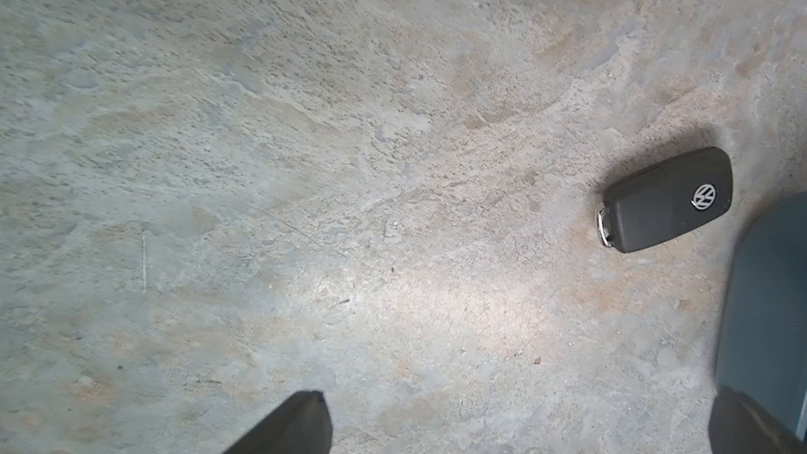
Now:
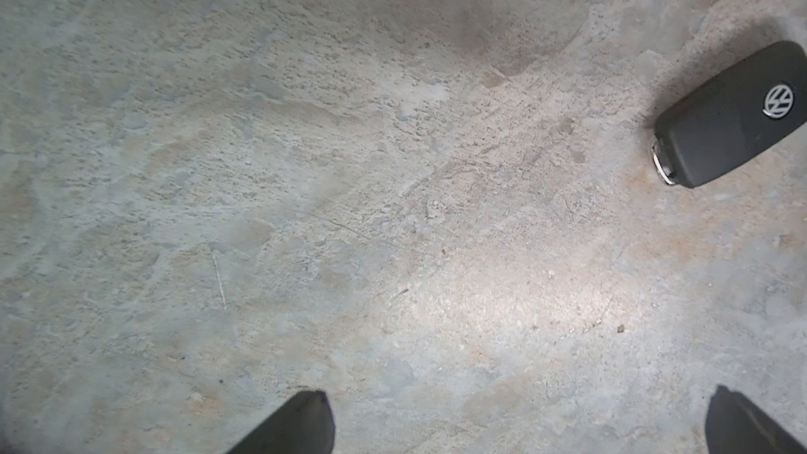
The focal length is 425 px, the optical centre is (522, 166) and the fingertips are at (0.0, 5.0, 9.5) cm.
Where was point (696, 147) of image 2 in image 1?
[635, 219]
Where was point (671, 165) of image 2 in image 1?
[611, 229]
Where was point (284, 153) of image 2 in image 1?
[250, 148]
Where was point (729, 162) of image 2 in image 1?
[657, 237]
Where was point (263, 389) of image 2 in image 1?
[169, 380]
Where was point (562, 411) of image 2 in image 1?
[470, 428]
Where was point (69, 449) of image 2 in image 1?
out of view
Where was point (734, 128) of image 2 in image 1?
[666, 210]
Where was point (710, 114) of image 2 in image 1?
[651, 196]
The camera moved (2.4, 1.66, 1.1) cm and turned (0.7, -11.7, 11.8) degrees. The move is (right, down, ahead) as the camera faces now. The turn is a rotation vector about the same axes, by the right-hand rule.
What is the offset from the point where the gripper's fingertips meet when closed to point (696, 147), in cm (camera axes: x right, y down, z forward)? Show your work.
Match in image 1: (635, 219)
Lens distortion: small
With the camera's turn undone = (635, 219) rotated by (-0.7, 11.7, -11.8) degrees = (744, 193)
Parallax in x = 744 - 696 = 48 px
Pixels from centre = 744 - 522 = 222 px
Depth = (focal length · move right - pixels from centre · move ahead) / parallax = (425 · 2.4 - 222 · 1.1) / 48 = (1020 - 244.2) / 48 = 775.8 / 48 = 16.2 cm
Right of the camera = (x - centre x) · depth / focal length = (696 - 522) · 16.2 / 425 = 6.6 cm
Down from the camera = (y - centre y) · depth / focal length = (147 - 166) · 16.2 / 425 = -0.7 cm
Offset = (right, down, depth) - fingertips = (6.6, -0.7, 16.2) - (0.0, 5.0, 9.5) = (6.6, -5.7, 6.7) cm
Would closing now pinch that exact spot? no
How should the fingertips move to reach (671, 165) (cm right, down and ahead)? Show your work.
Match in image 1: (611, 229)
Lens distortion: small
With the camera's turn undone = (611, 229) rotated by (-0.7, 11.7, -11.8) degrees = (719, 209)
Parallax in x = 719 - 671 = 48 px
Pixels from centre = 719 - 522 = 197 px
Depth = (focal length · move right - pixels from centre · move ahead) / parallax = (425 · 2.4 - 197 · 1.1) / 48 = (1020 - 216.7) / 48 = 803.3 / 48 = 16.7 cm
Right of the camera = (x - centre x) · depth / focal length = (671 - 522) · 16.7 / 425 = 5.9 cm
Down from the camera = (y - centre y) · depth / focal length = (165 - 166) · 16.7 / 425 = 0.0 cm
Offset = (right, down, depth) - fingertips = (5.9, 0.0, 16.7) - (0.0, 5.0, 9.5) = (5.9, -5.0, 7.2) cm
Would closing now pinch that exact spot? no
